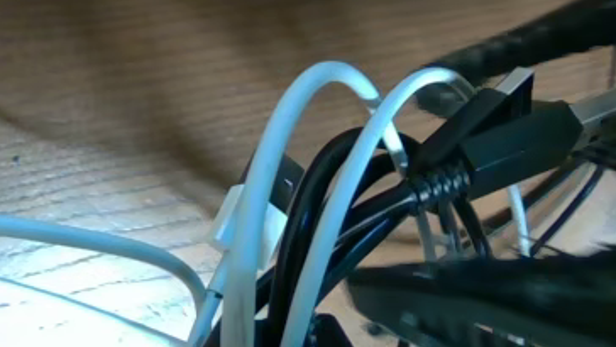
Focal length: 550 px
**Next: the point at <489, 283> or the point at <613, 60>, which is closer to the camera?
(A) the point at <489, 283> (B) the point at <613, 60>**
A

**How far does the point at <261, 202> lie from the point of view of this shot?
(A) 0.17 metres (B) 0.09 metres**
B

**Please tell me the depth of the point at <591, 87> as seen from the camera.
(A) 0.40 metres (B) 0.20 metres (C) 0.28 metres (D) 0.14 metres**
C

